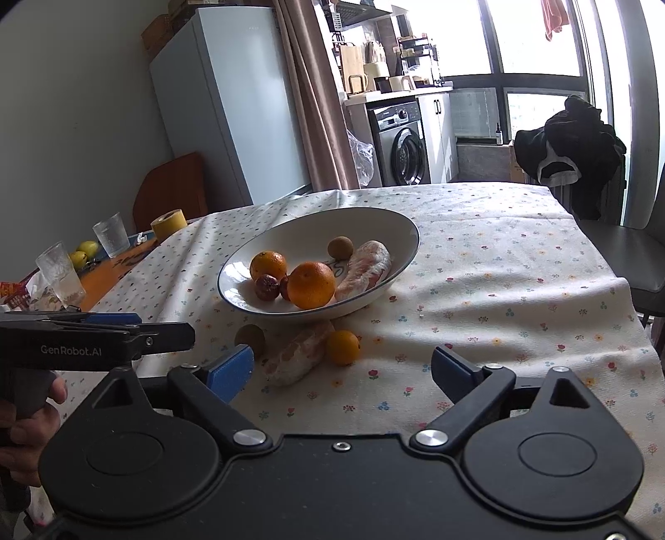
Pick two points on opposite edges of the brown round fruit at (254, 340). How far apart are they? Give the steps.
True size ≈ 2.9 cm
Endpoints: (237, 330), (266, 348)
Size in pixels = √((266 - 237)² + (348 - 330)²) = 34 px
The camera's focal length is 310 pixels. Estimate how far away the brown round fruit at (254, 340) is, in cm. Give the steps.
Distance = focal length × true size / size in pixels = 310 × 2.9 / 34 = 26.4 cm
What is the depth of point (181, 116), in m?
1.094
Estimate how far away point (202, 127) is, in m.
1.054
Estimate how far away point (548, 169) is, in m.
0.915
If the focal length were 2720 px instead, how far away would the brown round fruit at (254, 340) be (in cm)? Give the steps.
Distance = focal length × true size / size in pixels = 2720 × 2.9 / 34 = 232.0 cm
